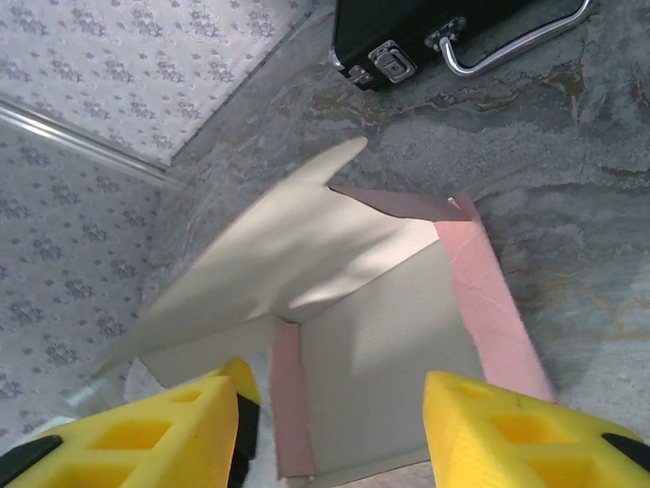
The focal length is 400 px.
the spot at pixel <539, 107> depth from viewpoint: 265 mm
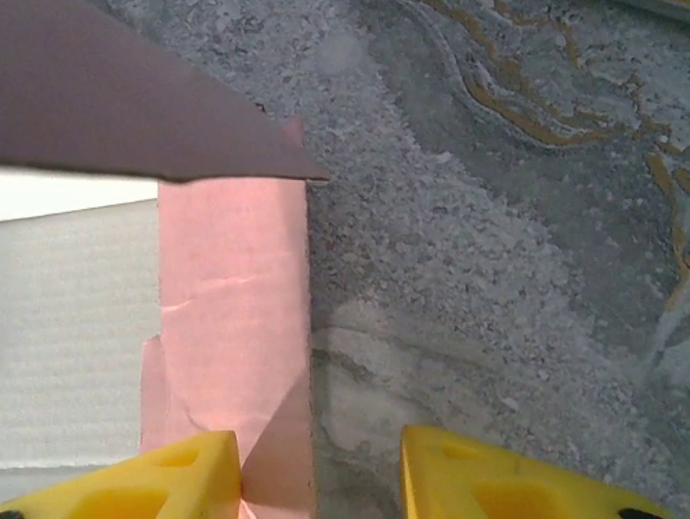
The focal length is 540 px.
the spot at pixel <552, 22> depth from viewpoint: 133 mm
